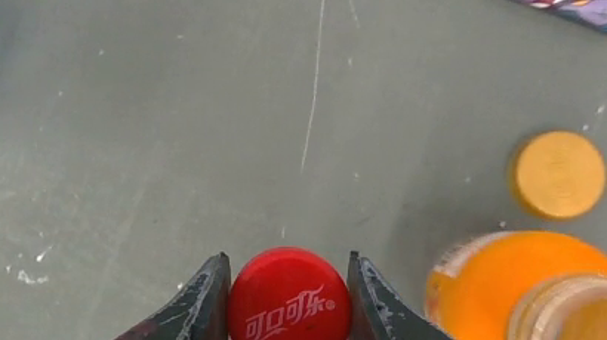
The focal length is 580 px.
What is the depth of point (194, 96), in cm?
27.4
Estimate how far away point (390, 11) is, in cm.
27.2
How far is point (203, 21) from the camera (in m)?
0.276
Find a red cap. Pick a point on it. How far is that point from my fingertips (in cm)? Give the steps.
Where the fingertips would meet: at (293, 269), depth ~ 14.9 cm
Red cap: at (289, 300), depth ~ 11.1 cm
Ahead = object depth - fingertip depth = 11.1 - 14.9 = -3.8 cm
Right of the fingertips ~ 0.0 cm
Down from the fingertips ~ 0.1 cm
Distance = sqrt(ahead**2 + right**2 + down**2) = sqrt((-3.8)**2 + 0.0**2 + 0.1**2) = 3.8 cm
